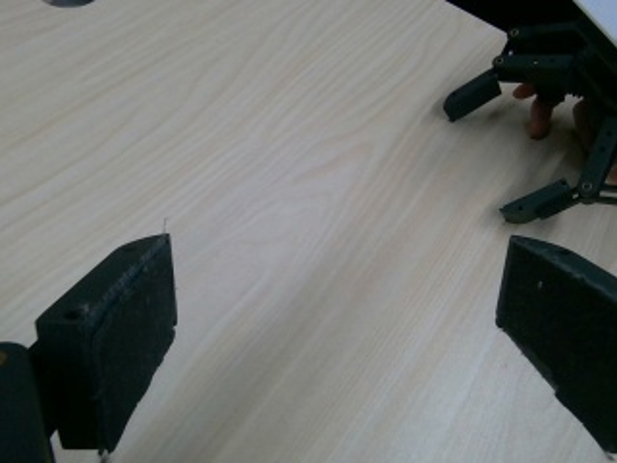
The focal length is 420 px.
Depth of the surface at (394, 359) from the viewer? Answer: 22.2 cm
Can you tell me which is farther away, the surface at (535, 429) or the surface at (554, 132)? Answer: the surface at (554, 132)
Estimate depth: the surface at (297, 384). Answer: 20.8 cm
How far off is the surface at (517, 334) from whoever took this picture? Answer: 9.0 cm
